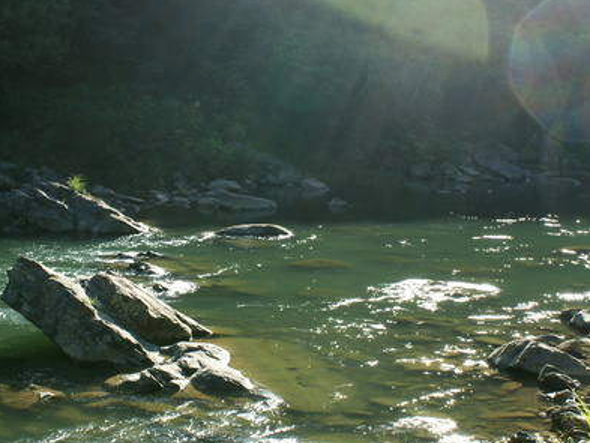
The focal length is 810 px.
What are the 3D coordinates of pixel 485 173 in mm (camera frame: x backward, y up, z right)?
(-46987, 2720, 10777)

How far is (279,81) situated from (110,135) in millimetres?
12569

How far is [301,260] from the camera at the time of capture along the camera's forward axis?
17406 mm

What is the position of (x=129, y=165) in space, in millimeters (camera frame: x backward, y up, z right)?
(-33400, 2316, -6876)

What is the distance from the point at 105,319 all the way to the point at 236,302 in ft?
12.5

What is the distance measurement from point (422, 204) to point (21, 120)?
17.5 metres

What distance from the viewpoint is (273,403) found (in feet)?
26.9

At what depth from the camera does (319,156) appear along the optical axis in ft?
143

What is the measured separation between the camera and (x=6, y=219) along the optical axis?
23014 mm

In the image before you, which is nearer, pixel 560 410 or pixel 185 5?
pixel 560 410

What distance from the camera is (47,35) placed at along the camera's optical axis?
3245cm

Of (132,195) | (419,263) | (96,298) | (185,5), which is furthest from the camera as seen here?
(185,5)

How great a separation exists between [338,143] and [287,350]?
36.0m

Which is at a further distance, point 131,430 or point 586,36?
point 586,36

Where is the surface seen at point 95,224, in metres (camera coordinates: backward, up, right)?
(-21.66, -0.08, -5.41)

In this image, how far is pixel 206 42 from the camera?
43863 millimetres

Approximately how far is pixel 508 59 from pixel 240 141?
80.4 ft

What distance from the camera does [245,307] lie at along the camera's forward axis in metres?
12.7

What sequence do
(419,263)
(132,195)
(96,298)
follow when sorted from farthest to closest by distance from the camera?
(132,195) → (419,263) → (96,298)

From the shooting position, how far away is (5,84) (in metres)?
35.5

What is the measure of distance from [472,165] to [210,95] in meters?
16.0

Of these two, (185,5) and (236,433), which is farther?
(185,5)

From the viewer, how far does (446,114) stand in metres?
54.8
